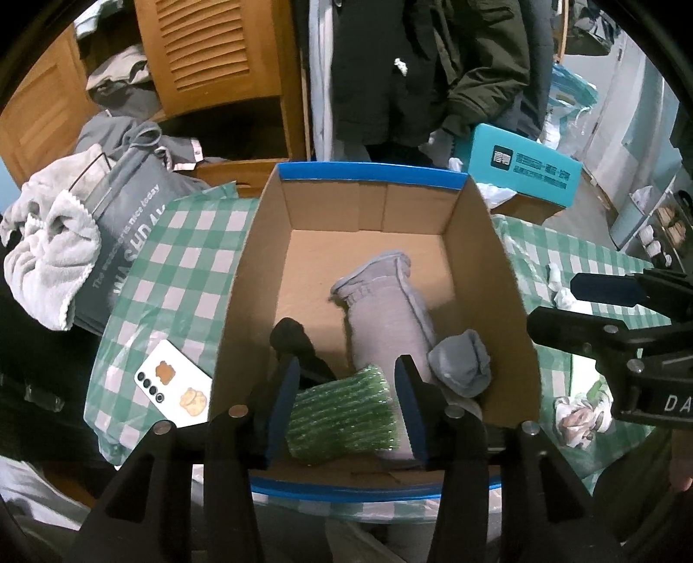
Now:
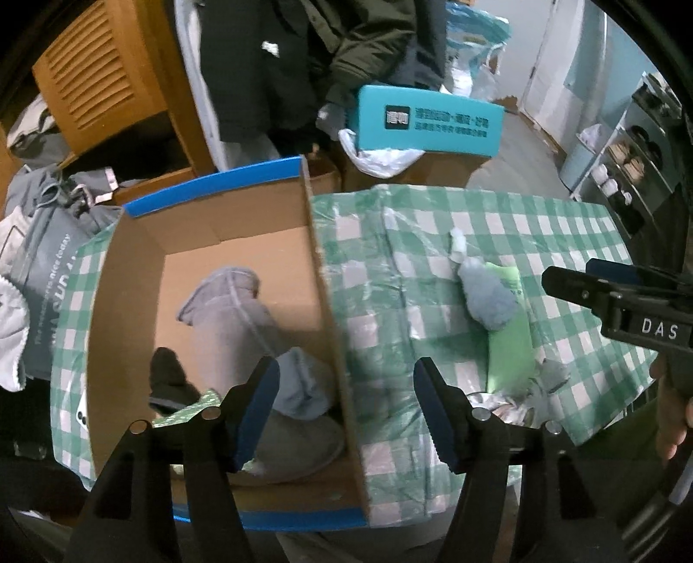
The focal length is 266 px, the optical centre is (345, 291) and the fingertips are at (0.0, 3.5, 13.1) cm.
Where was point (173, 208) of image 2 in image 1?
[332, 182]
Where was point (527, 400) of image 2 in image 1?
[600, 405]
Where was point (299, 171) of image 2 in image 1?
[462, 186]
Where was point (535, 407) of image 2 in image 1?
[605, 411]
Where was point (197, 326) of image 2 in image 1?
[361, 299]
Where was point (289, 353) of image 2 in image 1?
[465, 334]
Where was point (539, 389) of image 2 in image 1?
[608, 399]
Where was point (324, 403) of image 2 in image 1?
[488, 381]
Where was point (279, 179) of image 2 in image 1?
[443, 187]
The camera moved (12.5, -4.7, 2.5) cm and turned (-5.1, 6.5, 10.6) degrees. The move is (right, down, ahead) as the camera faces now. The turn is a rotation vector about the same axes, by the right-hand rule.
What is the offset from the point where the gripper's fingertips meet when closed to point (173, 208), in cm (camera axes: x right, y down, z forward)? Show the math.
In image 1: (332, 182)
Lens distortion: too large to triangulate
Depth by eye ≈ 24.8 cm
Right of the camera ≈ -19.8 cm
Down from the camera ≈ -9.6 cm
From the fingertips = (right, down, depth) − fingertips = (-19.8, -9.6, 24.8) − (0.0, 3.5, 13.1) = (-19.8, -13.1, 11.7) cm
Between the fingers? no
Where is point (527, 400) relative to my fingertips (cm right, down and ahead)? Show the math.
In image 1: (600, 405)
Lens distortion: too large to triangulate
Depth by eye ≈ 20.7 cm
Right of the camera ≈ 18.6 cm
Down from the camera ≈ 11.1 cm
From the fingertips = (right, down, depth) − fingertips = (18.6, 11.1, 20.7) − (0.0, 3.5, 13.1) = (18.6, 7.6, 7.6) cm
Between the fingers? no
